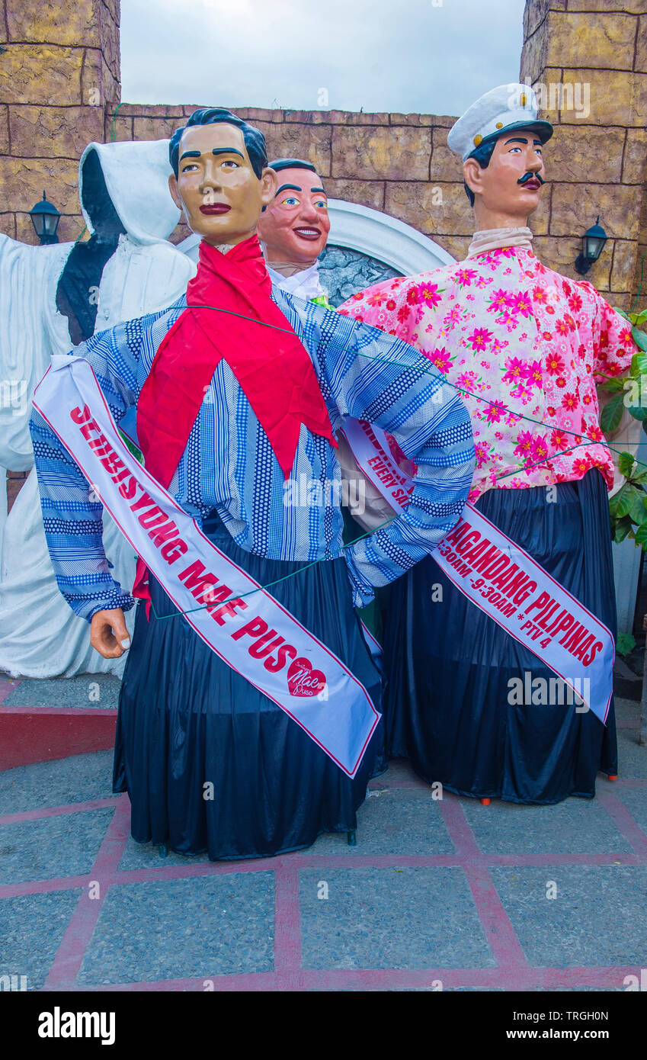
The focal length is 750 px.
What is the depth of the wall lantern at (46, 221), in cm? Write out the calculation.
Edge pixels: (42, 195), (59, 242)
True size ≈ 24.2 cm
Size in pixels = sqrt((59 - 42)^2 + (242 - 195)^2) = 50 px
Depth = focal length * true size / size in pixels = 750 * 24.2 / 50 = 363.0 cm
